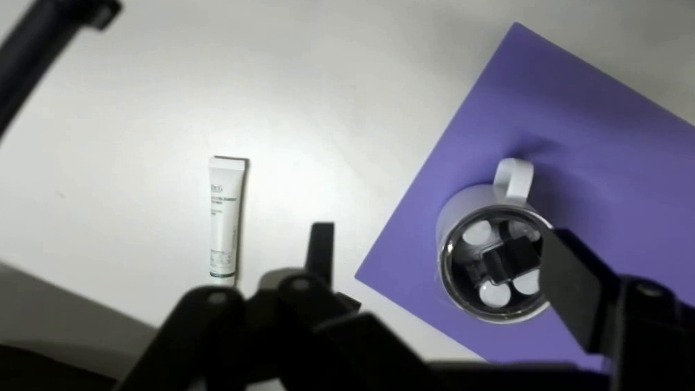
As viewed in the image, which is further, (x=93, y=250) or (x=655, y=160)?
(x=93, y=250)

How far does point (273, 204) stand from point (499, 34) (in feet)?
0.80

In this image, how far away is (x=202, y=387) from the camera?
9.1cm

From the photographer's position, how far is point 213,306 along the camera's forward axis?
0.11m

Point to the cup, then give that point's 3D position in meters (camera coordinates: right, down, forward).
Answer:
(462, 211), at (0.082, 0.012, 0.365)

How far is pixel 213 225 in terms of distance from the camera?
0.47m

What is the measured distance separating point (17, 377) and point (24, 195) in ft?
0.59

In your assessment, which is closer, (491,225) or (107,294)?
(491,225)

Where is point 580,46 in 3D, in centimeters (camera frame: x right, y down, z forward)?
(18.6, -11.9, 40.7)

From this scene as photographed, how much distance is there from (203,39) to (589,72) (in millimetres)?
325

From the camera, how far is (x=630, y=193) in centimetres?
42.4

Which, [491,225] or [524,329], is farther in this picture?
[524,329]

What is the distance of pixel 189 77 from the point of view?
45.8cm

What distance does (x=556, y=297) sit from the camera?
0.15 m

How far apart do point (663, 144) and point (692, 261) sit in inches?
4.04

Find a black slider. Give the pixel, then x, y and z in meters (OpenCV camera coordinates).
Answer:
(512,260), at (0.116, 0.045, 0.359)

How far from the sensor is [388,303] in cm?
47.3

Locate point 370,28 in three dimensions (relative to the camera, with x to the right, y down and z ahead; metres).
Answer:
(0.019, -0.139, 0.427)

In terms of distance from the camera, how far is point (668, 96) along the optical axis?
406 mm
